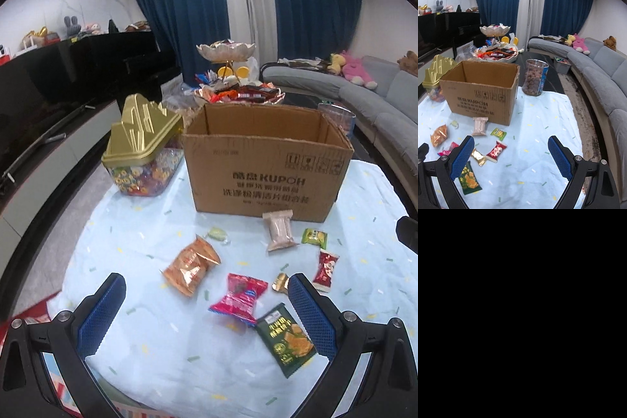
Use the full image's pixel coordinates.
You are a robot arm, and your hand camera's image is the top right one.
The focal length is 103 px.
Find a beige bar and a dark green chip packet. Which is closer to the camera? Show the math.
Beige bar: at (480, 126), depth ≈ 29.5 cm
Dark green chip packet: at (469, 180), depth ≈ 19.6 cm
Depths: 19.6 < 29.5
Closer to the camera: dark green chip packet
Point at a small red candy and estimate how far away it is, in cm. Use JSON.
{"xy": [496, 151], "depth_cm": 25.4}
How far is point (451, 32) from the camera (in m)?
1.16
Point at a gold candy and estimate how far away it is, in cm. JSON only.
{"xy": [478, 156], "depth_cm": 24.9}
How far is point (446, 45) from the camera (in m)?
1.34
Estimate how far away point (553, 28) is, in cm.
180.4
